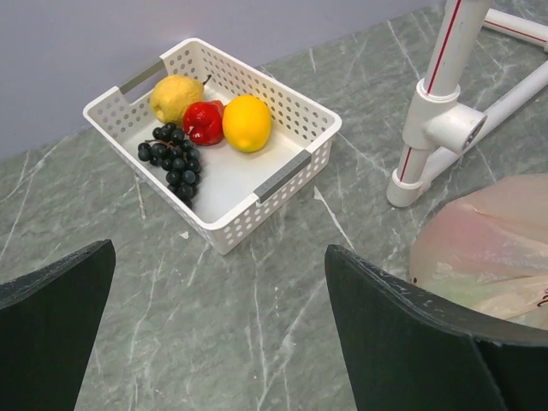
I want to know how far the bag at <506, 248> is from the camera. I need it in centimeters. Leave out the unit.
29.6
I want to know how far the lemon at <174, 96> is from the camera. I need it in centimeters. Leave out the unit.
53.0
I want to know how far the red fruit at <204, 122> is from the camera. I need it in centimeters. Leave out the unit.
51.1
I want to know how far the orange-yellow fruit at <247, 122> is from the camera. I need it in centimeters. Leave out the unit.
49.0
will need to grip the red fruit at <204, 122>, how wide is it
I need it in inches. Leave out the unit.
2.2
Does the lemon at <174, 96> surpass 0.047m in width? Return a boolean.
true
